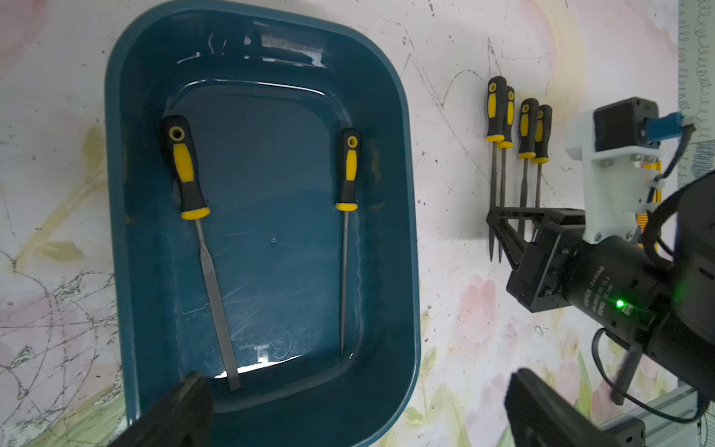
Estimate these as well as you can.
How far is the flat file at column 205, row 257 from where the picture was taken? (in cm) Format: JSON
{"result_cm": 21.3}
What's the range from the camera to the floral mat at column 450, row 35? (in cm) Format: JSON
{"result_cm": 30.8}
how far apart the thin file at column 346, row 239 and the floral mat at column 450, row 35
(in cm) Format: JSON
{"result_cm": 22.1}
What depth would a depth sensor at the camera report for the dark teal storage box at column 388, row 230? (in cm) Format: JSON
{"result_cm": 23.8}
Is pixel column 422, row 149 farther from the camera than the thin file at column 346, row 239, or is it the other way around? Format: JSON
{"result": "pixel column 422, row 149"}
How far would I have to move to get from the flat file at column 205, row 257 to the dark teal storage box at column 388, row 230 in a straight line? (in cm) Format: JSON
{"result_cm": 12.9}
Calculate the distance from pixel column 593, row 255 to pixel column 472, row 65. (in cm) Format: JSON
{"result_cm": 20.8}
